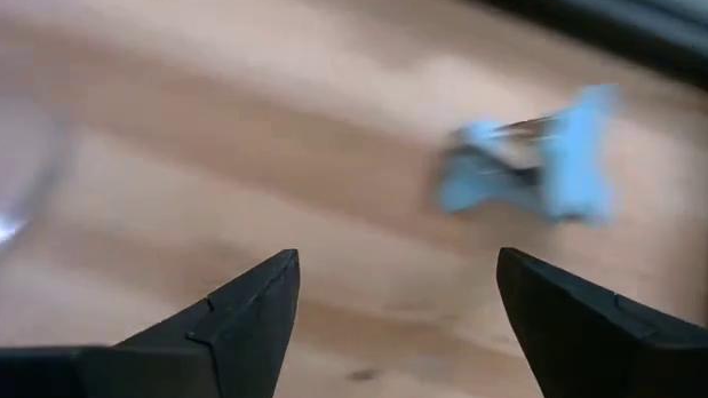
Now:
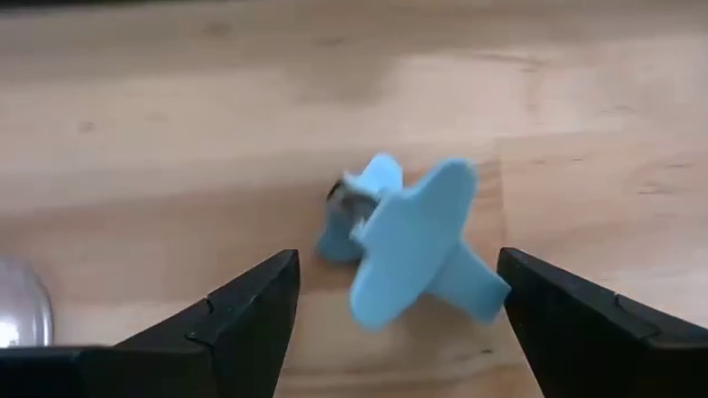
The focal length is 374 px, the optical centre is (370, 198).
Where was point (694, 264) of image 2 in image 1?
hidden
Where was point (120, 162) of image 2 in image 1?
[185, 29]
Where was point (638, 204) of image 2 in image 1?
[582, 239]
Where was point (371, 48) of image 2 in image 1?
[426, 36]
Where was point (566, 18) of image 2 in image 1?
[578, 81]
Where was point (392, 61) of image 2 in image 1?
[439, 52]
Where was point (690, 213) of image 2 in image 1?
[616, 262]
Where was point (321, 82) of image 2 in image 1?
[378, 43]
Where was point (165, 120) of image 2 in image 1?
[239, 14]
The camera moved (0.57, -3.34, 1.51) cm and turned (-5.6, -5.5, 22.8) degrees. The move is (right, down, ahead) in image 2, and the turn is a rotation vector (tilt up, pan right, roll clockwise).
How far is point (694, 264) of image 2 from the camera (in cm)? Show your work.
Match in image 1: hidden, so can't triangulate
Depth by eye ≈ 11.3 cm
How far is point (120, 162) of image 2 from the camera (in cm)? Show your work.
Match in image 1: (185, 29)
Lens distortion: small
Corrected for the turn = (185, 29) rotated by (5.6, 5.5, -22.8) degrees = (164, 73)
Parallax in y = 73 − 162 = -89 px
Pixels from centre = 73 − 198 = -125 px
Depth = (focal length × move down − pixels from centre × move ahead) ÷ parallax = (374 × (-3.34) − (-125) × 1.51) ÷ (-89) = (-1249.16 − (-188.75)) ÷ (-89) = -1060.41 ÷ (-89) = 11.9 cm
